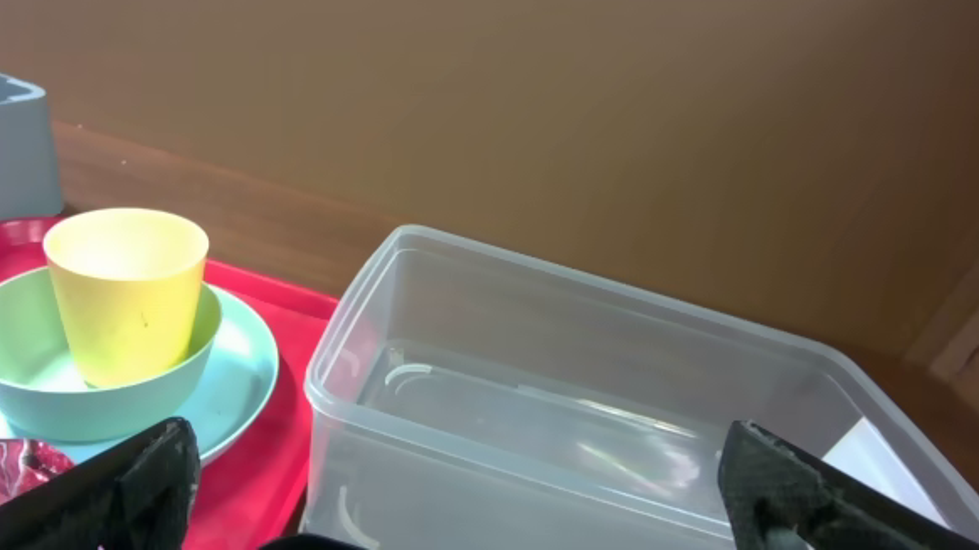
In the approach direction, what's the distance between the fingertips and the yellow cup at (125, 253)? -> Something like 18.7 centimeters.
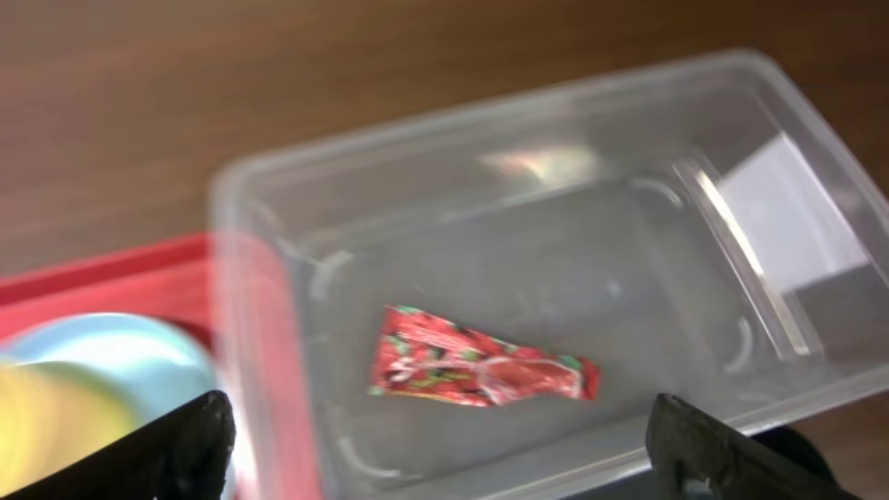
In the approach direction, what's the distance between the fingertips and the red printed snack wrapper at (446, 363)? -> Something like 15.1 centimeters.
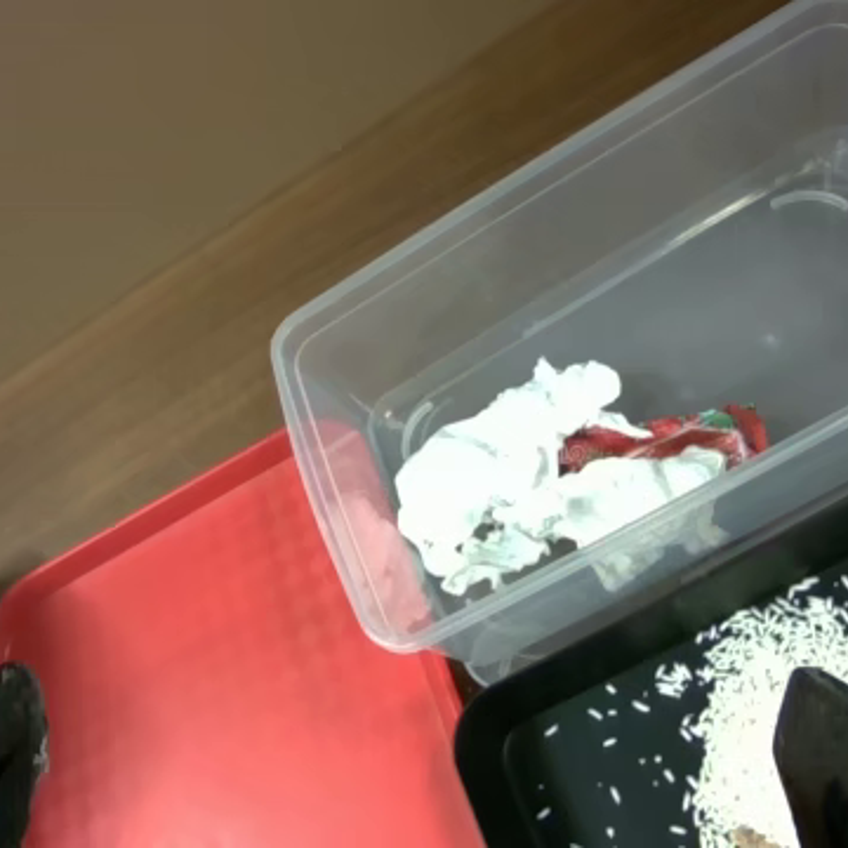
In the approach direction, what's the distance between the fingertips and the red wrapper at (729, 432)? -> Something like 24.1 centimeters.
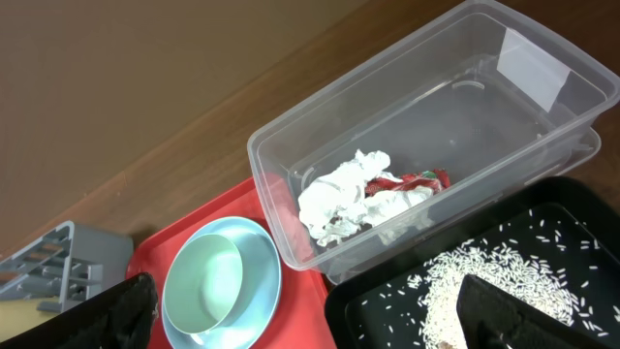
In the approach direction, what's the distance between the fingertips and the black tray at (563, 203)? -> Something like 19.6 centimeters.
